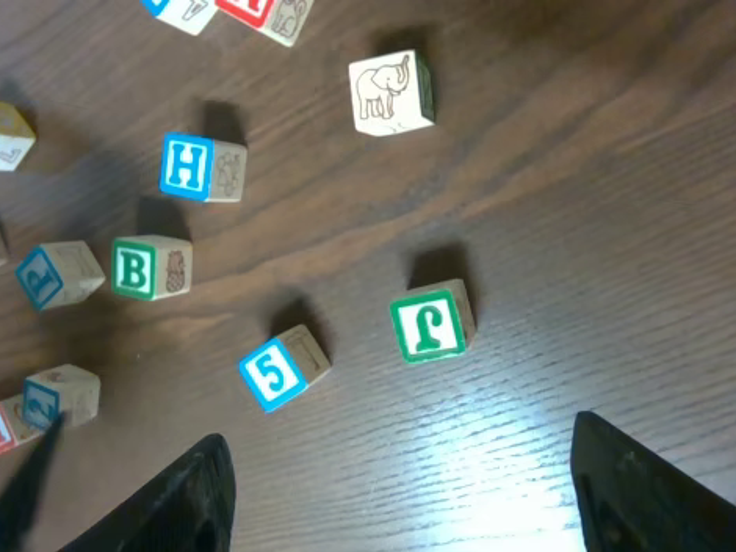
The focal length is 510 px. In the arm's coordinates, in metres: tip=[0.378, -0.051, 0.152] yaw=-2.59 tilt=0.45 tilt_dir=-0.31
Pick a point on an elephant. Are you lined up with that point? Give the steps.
Elephant: at (381, 85)
Spot straight below the gripper: (487, 321)
Offset right in the image ≈ -0.043 m
Offset up in the image ≈ 0.106 m
Image right, in the arm's axes = (cos(yaw), sin(yaw)) = (cos(-2.59), sin(-2.59)) = (-0.852, -0.524)
Image up, in the arm's axes = (-sin(yaw), cos(yaw)) = (0.524, -0.852)
Move = offset right × image right + offset up × image up = -0.043 × (-0.852, -0.524) + 0.106 × (0.524, -0.852) = (0.092, -0.068) m
New position = tip + move = (0.378, -0.051) + (0.092, -0.068) = (0.470, -0.119) m
Distance to move = √(0.092² + (-0.068)²) = 0.114 m
Lined up (within 0.02 m)? 0.114 ≥ 0.02, so no
